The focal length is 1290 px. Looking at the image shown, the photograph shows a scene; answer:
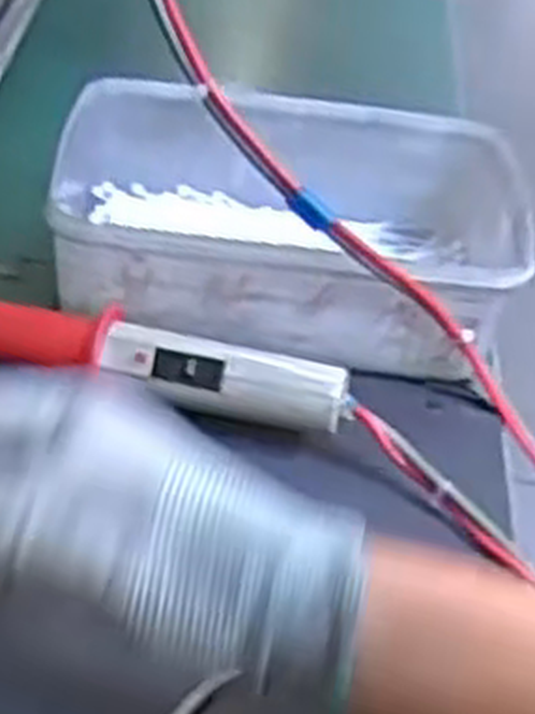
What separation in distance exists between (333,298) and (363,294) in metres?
0.01

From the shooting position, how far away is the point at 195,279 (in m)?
0.58

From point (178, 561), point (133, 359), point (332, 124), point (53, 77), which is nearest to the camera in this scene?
point (178, 561)

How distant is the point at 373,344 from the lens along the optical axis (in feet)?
1.98

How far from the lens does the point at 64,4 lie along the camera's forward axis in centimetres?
86.2

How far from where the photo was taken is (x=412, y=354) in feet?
2.00

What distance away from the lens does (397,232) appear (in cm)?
71.6

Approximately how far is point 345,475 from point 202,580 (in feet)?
0.71

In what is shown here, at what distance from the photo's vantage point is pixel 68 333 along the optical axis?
570 millimetres

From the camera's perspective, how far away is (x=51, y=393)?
38.0 cm

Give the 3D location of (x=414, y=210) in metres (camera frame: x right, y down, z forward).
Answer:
(0.079, -0.079, 0.726)

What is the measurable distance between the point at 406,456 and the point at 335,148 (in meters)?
0.22

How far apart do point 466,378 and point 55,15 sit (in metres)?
0.41

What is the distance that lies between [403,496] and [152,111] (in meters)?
0.26

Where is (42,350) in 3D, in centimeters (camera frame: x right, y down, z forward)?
(-10.0, -0.3, 57.0)

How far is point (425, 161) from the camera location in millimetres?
707

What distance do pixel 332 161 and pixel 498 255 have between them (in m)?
0.11

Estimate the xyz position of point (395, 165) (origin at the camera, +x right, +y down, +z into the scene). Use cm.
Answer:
(6.7, -10.1, 71.0)

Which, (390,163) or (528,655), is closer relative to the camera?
(528,655)

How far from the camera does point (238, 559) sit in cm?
35.0

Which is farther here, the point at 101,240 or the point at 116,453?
the point at 101,240

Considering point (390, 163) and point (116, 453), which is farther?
point (390, 163)

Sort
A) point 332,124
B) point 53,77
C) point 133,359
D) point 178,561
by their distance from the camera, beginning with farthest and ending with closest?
point 53,77 → point 332,124 → point 133,359 → point 178,561
